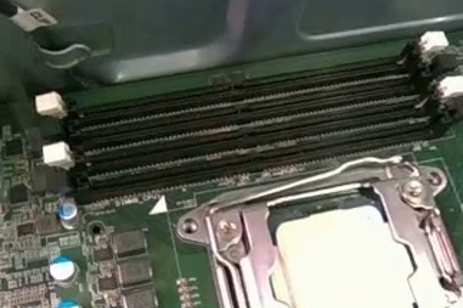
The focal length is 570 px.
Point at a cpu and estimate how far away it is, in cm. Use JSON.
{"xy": [346, 275], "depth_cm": 19.0}
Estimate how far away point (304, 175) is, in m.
0.212
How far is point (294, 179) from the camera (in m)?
0.210
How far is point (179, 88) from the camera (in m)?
0.223
